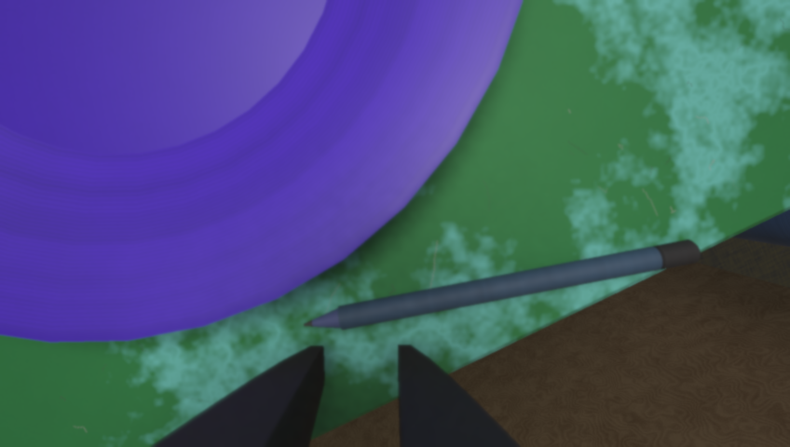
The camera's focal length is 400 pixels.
Measured sideways from the fingers, the position of the pen is 0.045m right.
The horizontal and vertical correction to target the spot at pixel (47,377) is 0.102m left and 0.007m down.
In the gripper's forward direction, the gap from the tips to the spot at pixel (47,377) measures 0.005m.
Along its own axes, the gripper should go toward the spot at pixel (430,326) by 0.022m right and 0.010m up.
From the hand's current position, the spot at pixel (454,357) is to the right.
